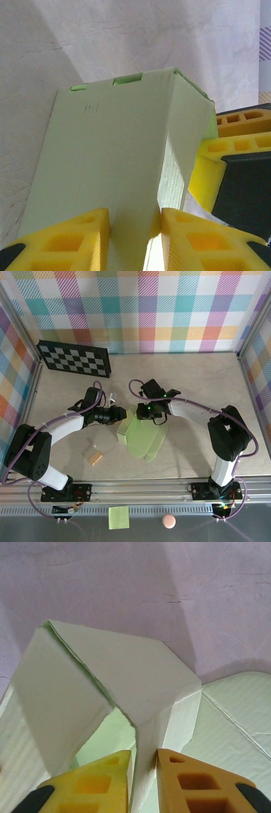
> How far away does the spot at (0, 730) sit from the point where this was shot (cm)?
8.7
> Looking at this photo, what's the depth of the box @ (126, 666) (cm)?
8.4
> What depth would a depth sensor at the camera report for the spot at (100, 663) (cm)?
7.3
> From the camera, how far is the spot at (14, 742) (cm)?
8.4
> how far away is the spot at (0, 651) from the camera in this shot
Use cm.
23.4
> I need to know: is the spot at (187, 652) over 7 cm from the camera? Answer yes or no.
yes
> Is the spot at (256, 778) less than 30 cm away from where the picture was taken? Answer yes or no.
yes
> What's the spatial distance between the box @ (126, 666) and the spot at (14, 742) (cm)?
5.1
